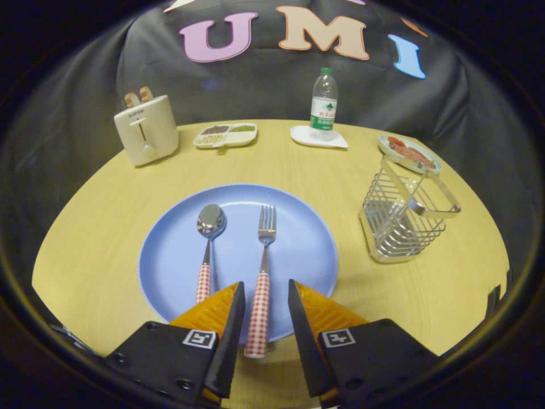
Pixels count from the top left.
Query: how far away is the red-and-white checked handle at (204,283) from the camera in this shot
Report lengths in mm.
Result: 153 mm
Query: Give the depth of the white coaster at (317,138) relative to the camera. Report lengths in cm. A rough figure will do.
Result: 44 cm
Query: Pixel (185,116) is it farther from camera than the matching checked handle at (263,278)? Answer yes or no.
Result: yes
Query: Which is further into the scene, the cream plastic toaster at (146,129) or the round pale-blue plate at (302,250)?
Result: the cream plastic toaster
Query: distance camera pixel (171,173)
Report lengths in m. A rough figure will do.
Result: 0.34 m
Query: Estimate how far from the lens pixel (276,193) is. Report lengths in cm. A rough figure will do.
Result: 25 cm
